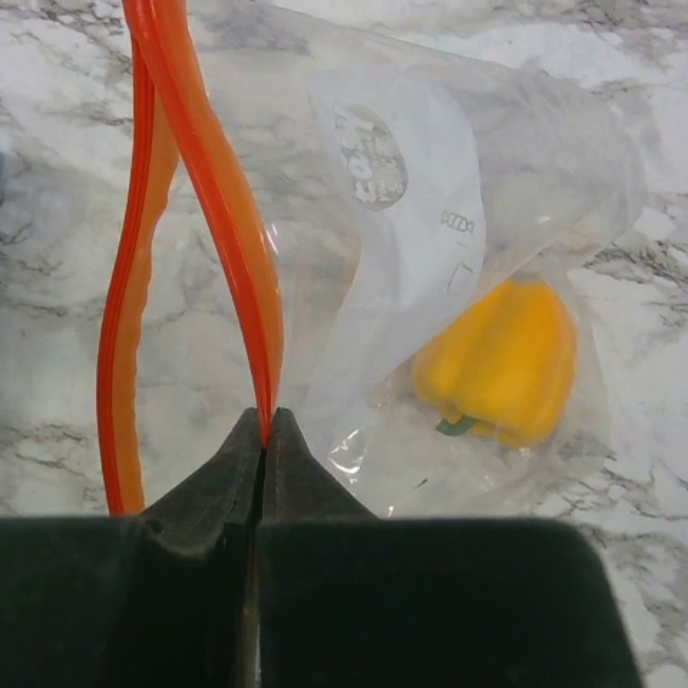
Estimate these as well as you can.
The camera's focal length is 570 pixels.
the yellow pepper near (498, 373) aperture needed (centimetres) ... 10.0
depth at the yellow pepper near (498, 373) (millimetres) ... 314
